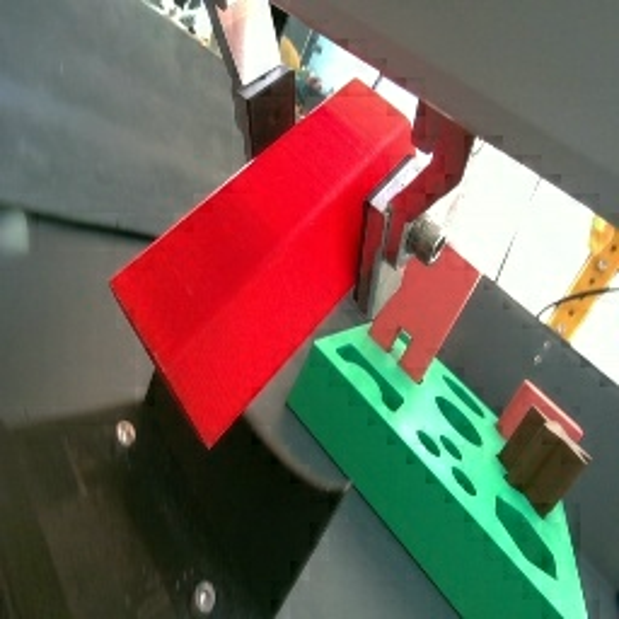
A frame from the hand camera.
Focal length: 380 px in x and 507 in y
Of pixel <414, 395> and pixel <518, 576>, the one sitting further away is pixel <414, 395>.
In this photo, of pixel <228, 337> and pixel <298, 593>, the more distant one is pixel <298, 593>.
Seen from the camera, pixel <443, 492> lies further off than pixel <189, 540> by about 8.1 centimetres.
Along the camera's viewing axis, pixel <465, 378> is 52.5 centimetres out.
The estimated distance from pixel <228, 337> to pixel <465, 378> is 49.3 centimetres.
